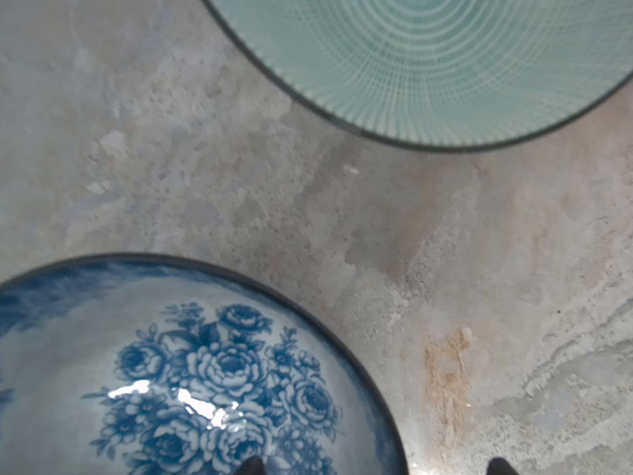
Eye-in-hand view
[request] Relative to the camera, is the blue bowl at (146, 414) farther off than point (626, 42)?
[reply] yes
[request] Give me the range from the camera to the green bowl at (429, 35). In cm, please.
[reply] 11.2 cm
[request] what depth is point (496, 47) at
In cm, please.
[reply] 10.1 cm
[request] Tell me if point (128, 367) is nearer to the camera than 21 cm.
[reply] yes
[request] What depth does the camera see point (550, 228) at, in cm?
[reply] 12.1 cm
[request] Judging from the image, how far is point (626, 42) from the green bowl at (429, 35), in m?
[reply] 0.057 m
